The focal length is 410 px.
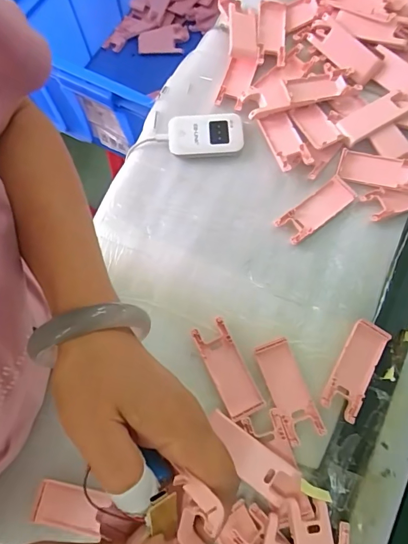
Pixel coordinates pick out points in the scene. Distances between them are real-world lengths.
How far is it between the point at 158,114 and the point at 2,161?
31.4 cm

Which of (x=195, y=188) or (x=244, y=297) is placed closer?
(x=244, y=297)

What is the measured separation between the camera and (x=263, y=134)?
0.534 m

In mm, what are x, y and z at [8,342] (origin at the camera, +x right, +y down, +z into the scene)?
(-125, 45, 268)

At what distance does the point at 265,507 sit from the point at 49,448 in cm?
22.9

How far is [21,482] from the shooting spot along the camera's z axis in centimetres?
42.2

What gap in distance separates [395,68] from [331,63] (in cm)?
8.3

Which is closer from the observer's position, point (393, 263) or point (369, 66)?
point (393, 263)

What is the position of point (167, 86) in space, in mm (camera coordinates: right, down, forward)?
(-51, -256, 568)

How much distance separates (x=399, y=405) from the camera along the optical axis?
0.432m

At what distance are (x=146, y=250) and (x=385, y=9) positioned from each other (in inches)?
17.26

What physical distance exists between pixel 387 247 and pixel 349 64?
10.15 inches

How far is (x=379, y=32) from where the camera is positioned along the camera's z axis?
1.739ft

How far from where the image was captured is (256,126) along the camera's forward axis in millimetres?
541

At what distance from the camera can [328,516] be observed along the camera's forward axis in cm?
39.0

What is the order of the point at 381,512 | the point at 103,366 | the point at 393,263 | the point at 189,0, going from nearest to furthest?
the point at 103,366
the point at 381,512
the point at 393,263
the point at 189,0

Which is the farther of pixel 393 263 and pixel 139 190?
pixel 139 190

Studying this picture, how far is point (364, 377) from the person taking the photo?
0.430 m

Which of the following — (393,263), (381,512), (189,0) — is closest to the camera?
(381,512)

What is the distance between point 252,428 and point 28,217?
0.293 metres

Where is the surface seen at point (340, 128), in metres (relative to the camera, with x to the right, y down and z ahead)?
(0.175, -0.183, 0.518)

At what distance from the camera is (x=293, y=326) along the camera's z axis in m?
0.456

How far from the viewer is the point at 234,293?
1.554 ft
